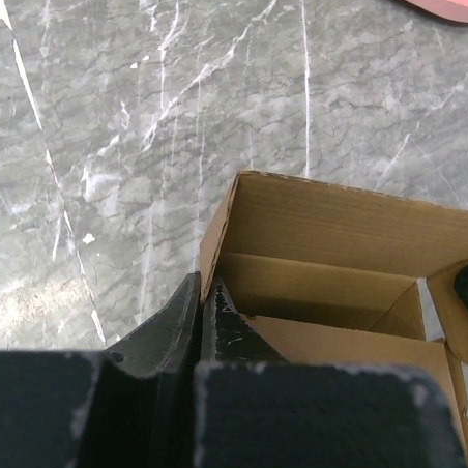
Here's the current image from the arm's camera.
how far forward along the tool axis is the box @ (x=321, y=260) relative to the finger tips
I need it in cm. ~1.9 cm
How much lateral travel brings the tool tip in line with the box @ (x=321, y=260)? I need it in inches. 1.8 in right
